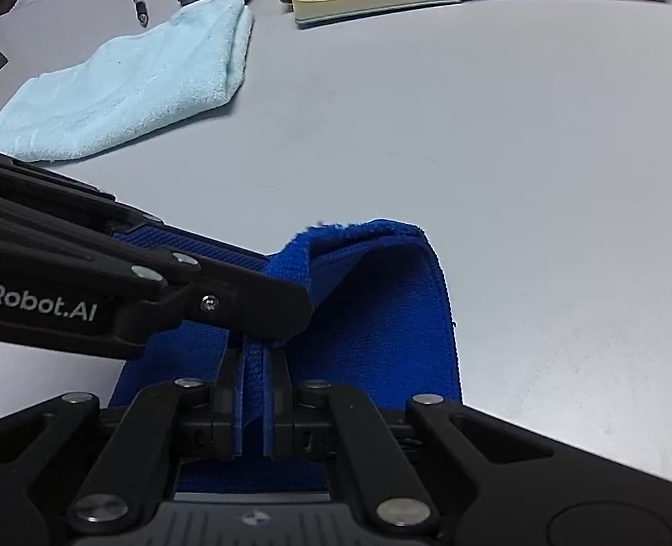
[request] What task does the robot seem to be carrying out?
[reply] Folding or handling a cloth
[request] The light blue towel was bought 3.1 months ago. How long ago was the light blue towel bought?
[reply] The light blue towel was bought 3.1 months ago.
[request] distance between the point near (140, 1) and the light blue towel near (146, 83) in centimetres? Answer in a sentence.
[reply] I'd say 22 cm.
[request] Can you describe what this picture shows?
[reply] Black robot grippers hold a dark blue cloth over a pale grey table, with a folded light blue towel lying in the background.
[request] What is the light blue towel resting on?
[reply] The light blue towel is resting on the pale grey table.
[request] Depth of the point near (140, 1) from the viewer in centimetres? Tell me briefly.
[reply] Estimated at 53 cm.
